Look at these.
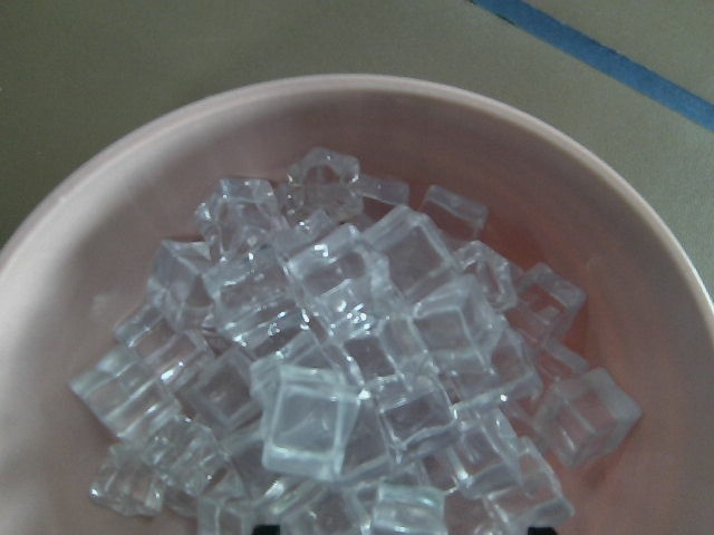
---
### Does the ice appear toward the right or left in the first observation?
right

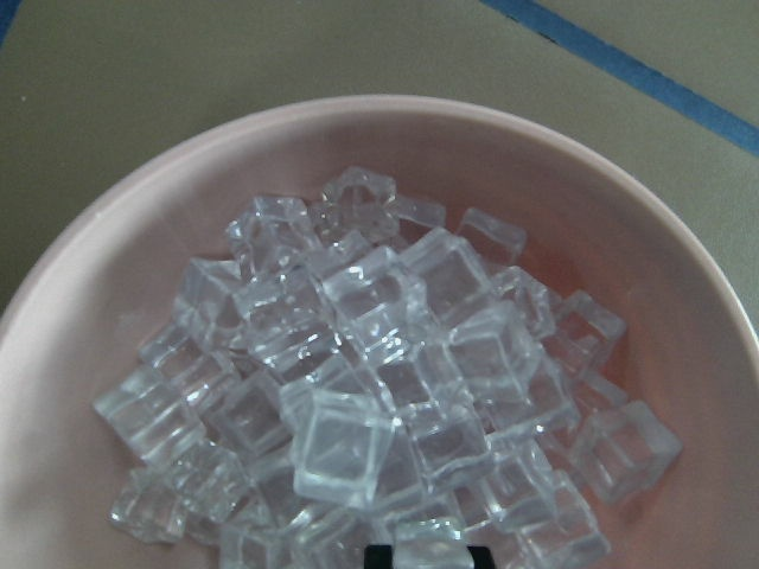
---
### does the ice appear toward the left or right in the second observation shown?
right

